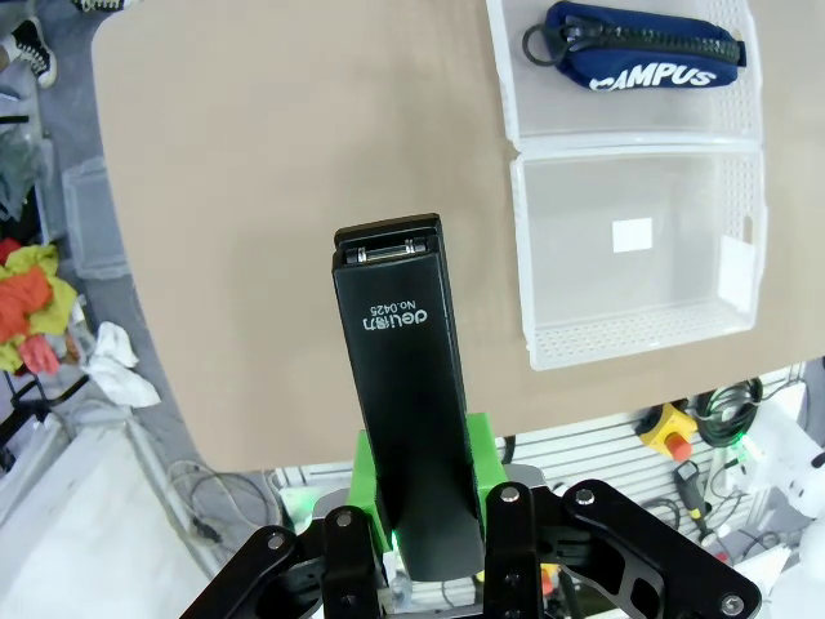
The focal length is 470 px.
The small black stapler at column 402, row 388 is approximately 2.7cm in width.
The estimated depth of the small black stapler at column 402, row 388 from the camera is 11.7cm.
